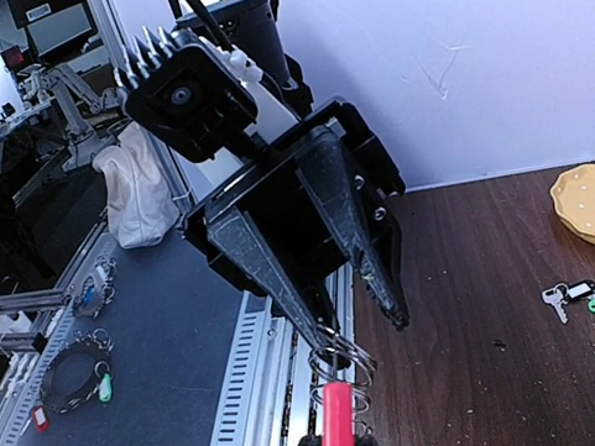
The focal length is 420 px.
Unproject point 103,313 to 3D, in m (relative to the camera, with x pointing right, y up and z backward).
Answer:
(-0.328, -0.149, -0.646)

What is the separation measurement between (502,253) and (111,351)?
1.878 feet

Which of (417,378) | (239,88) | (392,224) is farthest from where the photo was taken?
(417,378)

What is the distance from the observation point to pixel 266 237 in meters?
0.169

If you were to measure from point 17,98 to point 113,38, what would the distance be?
3798 millimetres

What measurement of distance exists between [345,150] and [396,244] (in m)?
0.049

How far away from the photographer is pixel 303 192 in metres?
0.189

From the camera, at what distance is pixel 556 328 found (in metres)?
0.395

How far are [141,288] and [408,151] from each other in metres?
0.520

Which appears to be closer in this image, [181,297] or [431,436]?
[431,436]

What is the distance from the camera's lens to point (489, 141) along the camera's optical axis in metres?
0.687

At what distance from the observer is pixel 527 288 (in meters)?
0.451

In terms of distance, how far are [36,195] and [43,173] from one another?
9.49 inches

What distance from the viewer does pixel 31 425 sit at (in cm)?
48.5

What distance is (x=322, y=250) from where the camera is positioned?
20.6 centimetres

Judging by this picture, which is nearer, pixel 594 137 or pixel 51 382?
pixel 51 382

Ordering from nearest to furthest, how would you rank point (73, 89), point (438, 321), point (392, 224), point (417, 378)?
point (392, 224)
point (417, 378)
point (438, 321)
point (73, 89)

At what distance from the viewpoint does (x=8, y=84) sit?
3263 mm

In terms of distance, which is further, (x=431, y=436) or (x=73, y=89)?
(x=73, y=89)

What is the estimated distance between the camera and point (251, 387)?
458 mm

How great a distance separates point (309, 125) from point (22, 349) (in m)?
0.701

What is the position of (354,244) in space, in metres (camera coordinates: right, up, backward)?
(0.020, -0.007, -0.146)

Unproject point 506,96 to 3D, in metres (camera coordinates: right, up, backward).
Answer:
(0.353, 0.218, -0.633)
